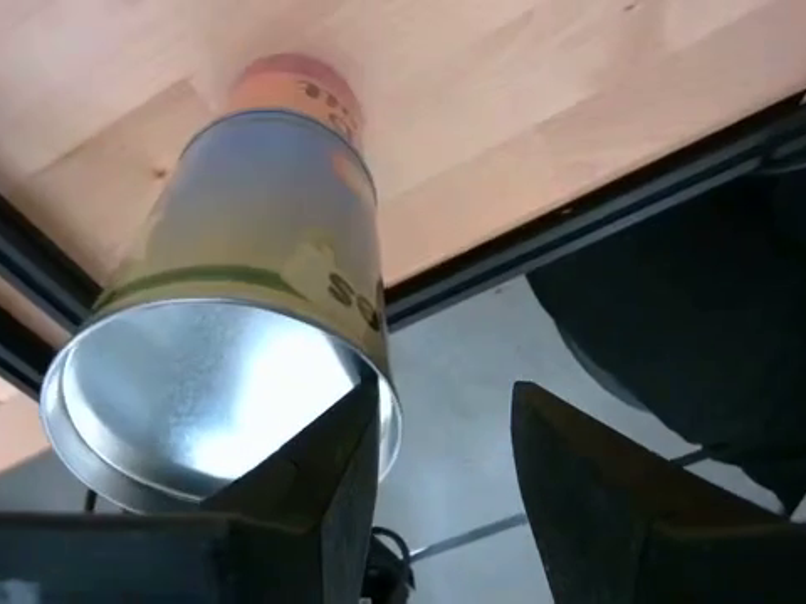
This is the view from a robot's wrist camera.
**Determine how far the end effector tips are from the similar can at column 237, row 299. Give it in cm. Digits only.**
4.5

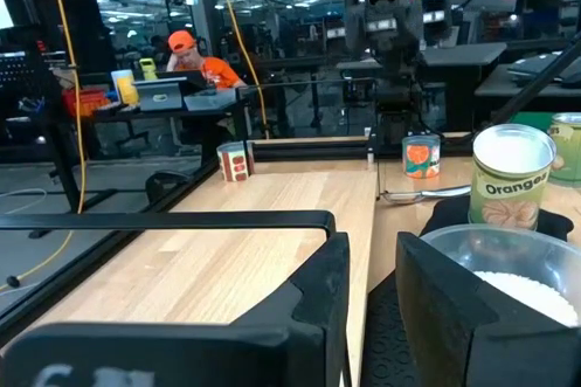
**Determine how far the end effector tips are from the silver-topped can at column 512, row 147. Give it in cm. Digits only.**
27.6

